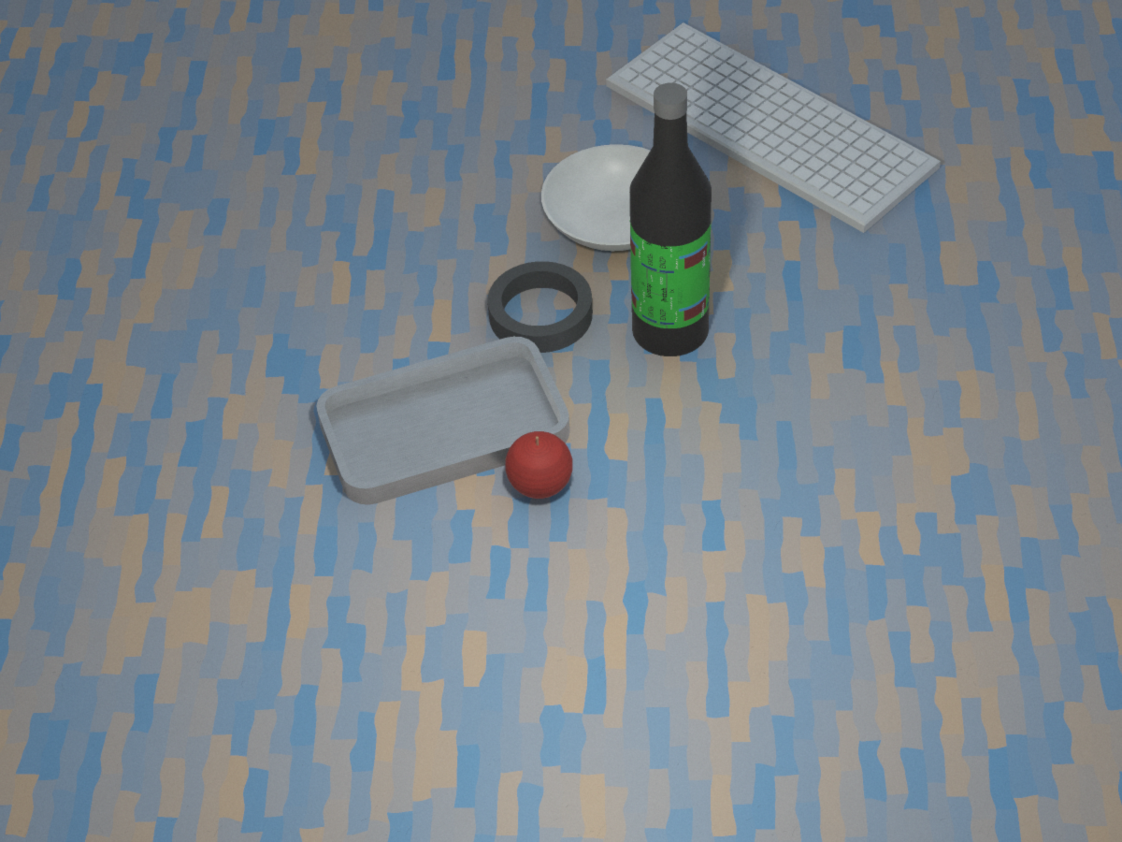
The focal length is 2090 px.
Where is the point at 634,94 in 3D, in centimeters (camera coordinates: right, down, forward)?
(8.0, -35.7, 229.0)

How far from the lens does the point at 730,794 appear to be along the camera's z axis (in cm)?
172.5

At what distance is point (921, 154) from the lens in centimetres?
220.2

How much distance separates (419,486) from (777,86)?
0.656 meters

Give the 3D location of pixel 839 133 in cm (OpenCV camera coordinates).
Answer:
(29.7, -30.7, 222.9)

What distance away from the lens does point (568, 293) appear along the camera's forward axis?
82.92 inches

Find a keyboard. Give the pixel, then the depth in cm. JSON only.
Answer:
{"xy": [779, 127], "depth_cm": 223.9}

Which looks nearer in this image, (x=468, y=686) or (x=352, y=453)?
(x=468, y=686)

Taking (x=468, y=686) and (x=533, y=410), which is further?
(x=533, y=410)

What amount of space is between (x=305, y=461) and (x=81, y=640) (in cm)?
27.1

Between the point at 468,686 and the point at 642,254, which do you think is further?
the point at 642,254

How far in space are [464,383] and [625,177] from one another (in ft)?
1.054

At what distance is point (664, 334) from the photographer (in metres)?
2.026

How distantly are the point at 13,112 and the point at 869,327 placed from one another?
98.6cm

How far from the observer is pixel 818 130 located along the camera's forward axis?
2.233 metres

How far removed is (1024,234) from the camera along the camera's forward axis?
7.027 ft

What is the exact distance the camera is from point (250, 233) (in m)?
2.188

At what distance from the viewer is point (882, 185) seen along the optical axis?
2.173m
